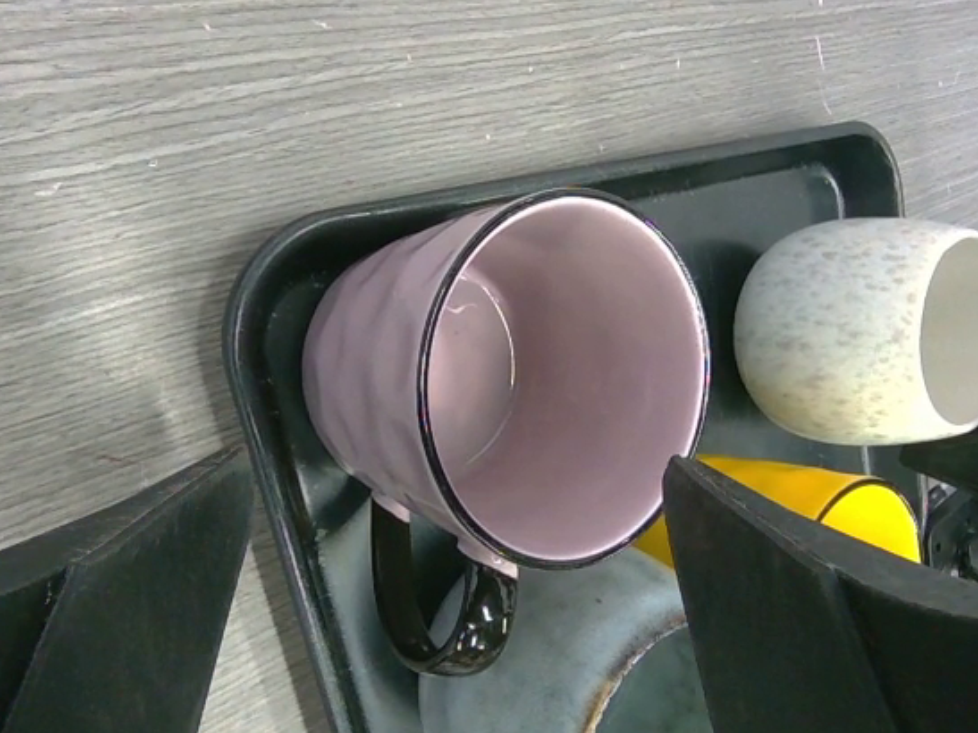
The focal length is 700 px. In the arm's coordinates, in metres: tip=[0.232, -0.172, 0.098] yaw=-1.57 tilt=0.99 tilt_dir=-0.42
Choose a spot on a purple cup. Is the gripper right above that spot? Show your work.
Purple cup: at (503, 374)
Going straight down, the gripper lands at: (360, 445)
Gap right in the image ≈ 0.064 m
Gap up in the image ≈ 0.020 m
Image right, in the arm's axes = (cos(yaw), sin(yaw)) = (cos(-1.57), sin(-1.57)) = (0.001, -1.000)
Image up, in the arm's axes = (-sin(yaw), cos(yaw)) = (1.000, 0.001)
Move = gap right · image right + gap up · image up = 0.064 · (0.001, -1.000) + 0.020 · (1.000, 0.001) = (0.020, -0.064) m
Target = tip + move = (0.232, -0.172) + (0.020, -0.064) = (0.252, -0.236) m
Length of the move = √(0.020² + (-0.064)²) = 0.067 m
Lined up (within 0.02 m)? 0.067 ≥ 0.02, so no
